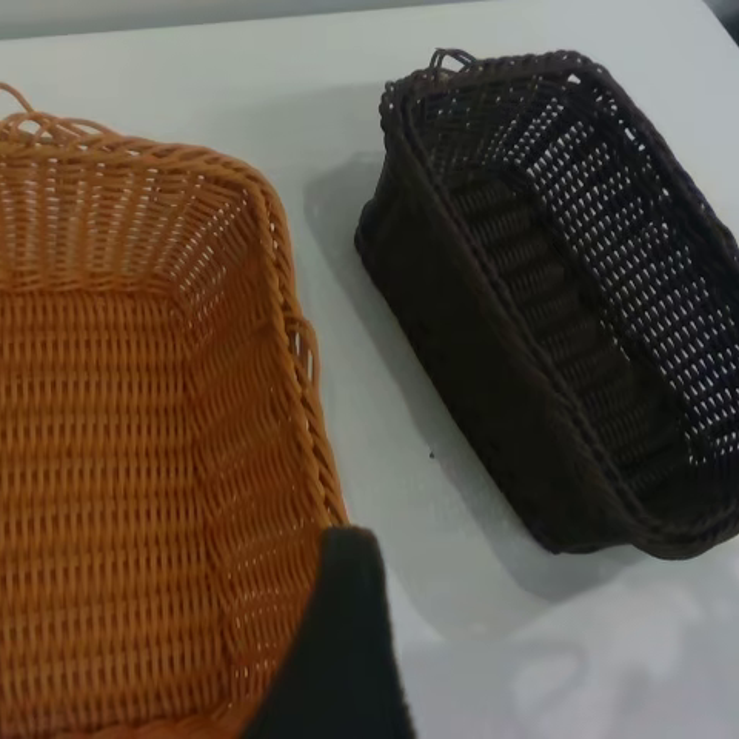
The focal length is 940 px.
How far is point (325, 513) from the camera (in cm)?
40.6
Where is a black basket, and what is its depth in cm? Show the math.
Pixel: (562, 308)
Edges: (434, 384), (715, 215)
Apparent size = sqrt((715 - 434)**2 + (384 - 215)**2) = 328 px
Actual size ~ 19.7 cm
Distance = focal length * actual size / apparent size = 940 * 19.7 / 328 = 56.5 cm
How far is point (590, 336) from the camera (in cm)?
60.9
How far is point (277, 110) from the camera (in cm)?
64.1
